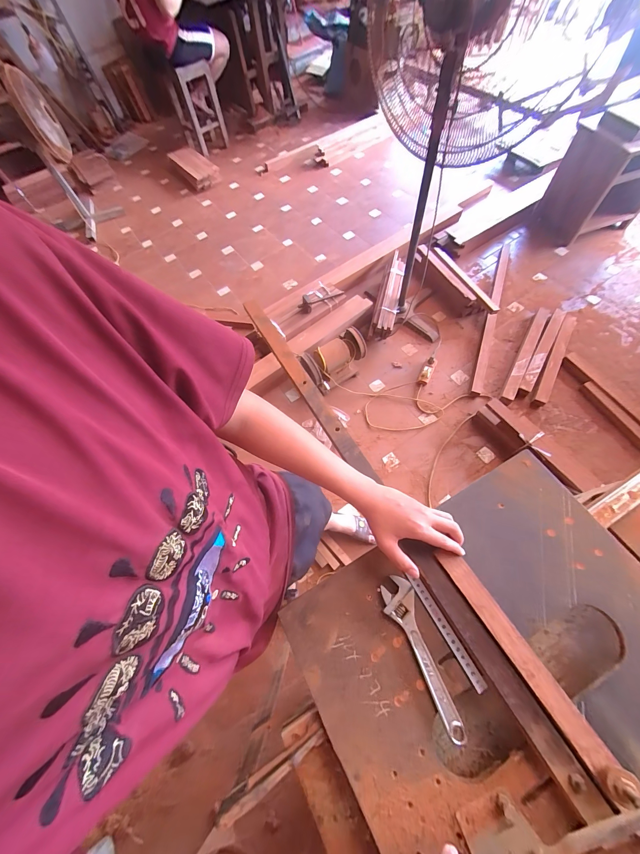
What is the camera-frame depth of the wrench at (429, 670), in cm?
41.2
